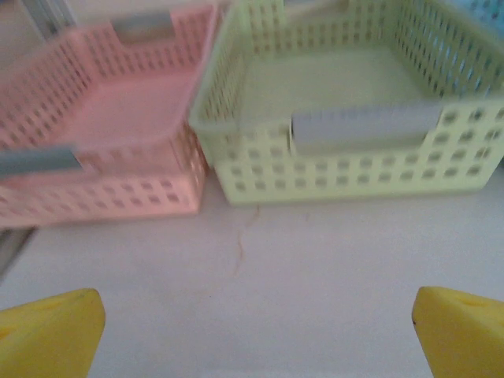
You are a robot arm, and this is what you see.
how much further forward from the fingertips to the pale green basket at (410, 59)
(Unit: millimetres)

I'd say 305 mm.

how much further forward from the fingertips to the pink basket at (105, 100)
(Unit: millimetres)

I'd say 364 mm.

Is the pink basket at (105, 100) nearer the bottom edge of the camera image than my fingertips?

No.

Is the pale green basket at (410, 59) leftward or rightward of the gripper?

Confirmed: right.

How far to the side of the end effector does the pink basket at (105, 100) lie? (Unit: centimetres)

21 cm left, more or less.

